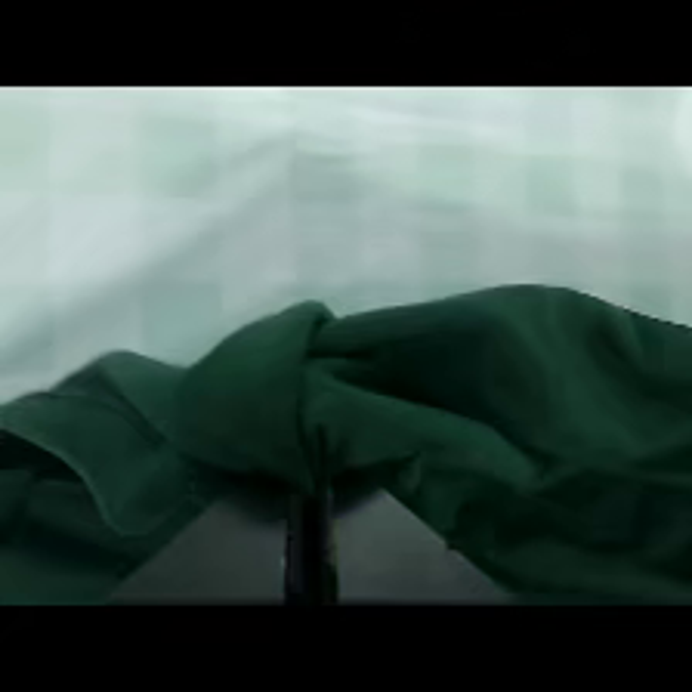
### what depth is the spot at pixel (637, 162) at
about 19.1 inches

### Which is the more distant of the spot at pixel (631, 118) and the spot at pixel (347, 288)?
the spot at pixel (631, 118)

### How far off is the spot at pixel (168, 285) from whoever took this picture?
about 13.4 inches

### How much is the distance from the spot at pixel (480, 168) to the spot at pixel (631, 118)?
about 5.3 inches

### Depth reading at the spot at pixel (202, 109)?
about 14.1 inches

### Is the spot at pixel (387, 273) less than 6.8 inches out from the lens?
nope

### Need depth of the spot at pixel (480, 168) from the camera.
about 16.9 inches

